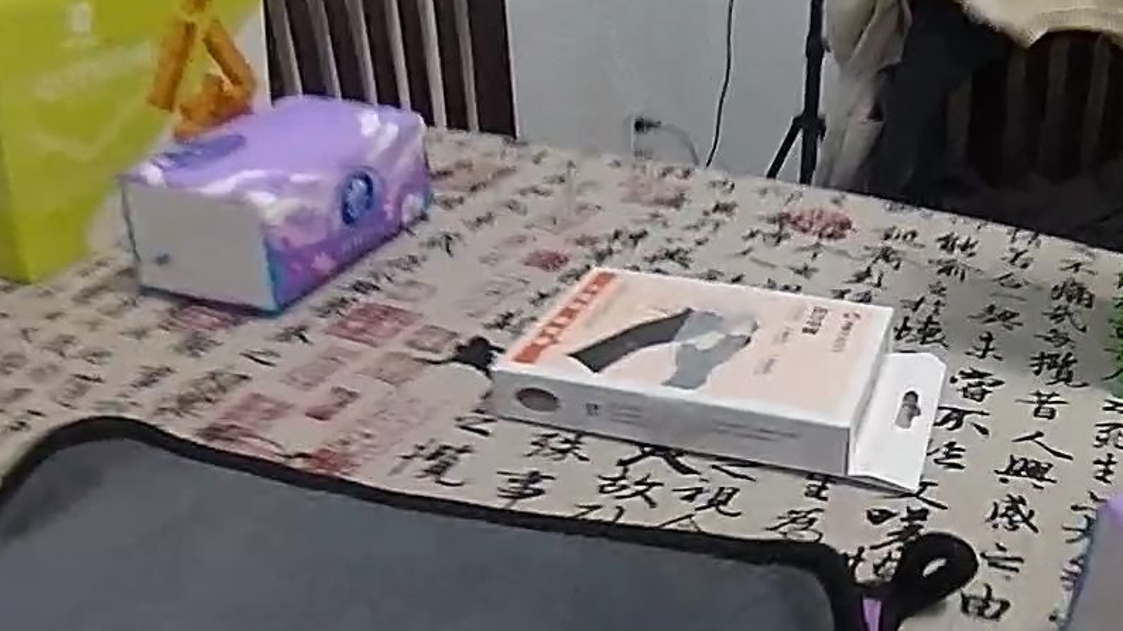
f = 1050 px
Which way in the image, up or down, should the robot move the purple tissue box at pixel <246, 215> to put it at the white box at pixel <708, 367>?

down

in the image, relative to the purple tissue box at pixel <246, 215>, is the white box at pixel <708, 367> left or right?

right

